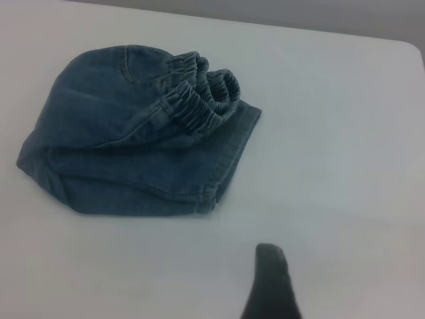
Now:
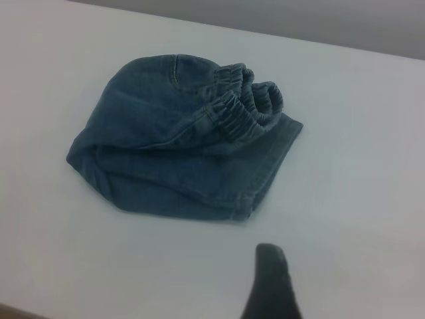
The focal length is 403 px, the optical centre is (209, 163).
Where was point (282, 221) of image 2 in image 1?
[246, 210]
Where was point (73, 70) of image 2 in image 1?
[18, 68]
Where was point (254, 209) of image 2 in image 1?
[217, 201]
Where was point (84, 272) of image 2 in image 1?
[43, 282]
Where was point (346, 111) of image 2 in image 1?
[303, 94]
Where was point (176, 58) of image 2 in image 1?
[126, 49]
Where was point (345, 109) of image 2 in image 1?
[302, 92]
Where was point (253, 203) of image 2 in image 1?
[216, 194]
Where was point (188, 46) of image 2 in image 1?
[139, 36]
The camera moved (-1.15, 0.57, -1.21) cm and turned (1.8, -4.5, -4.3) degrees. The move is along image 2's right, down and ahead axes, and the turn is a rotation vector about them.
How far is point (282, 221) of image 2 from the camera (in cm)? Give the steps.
In image 1: (246, 210)
Lens distortion: small
Corrected for the turn = (246, 210) rotated by (-1.8, 4.5, 4.3) degrees = (274, 227)
Disparity in x = 274 - 282 = -8 px, too small to triangulate
Estimated depth ≈ 50.9 cm
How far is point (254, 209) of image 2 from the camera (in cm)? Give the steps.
In image 1: (217, 201)
Lens distortion: small
Corrected for the turn = (217, 201) rotated by (-1.8, 4.5, 4.3) degrees = (245, 216)
Disparity in x = 245 - 254 = -9 px, too small to triangulate
Estimated depth ≈ 51.4 cm
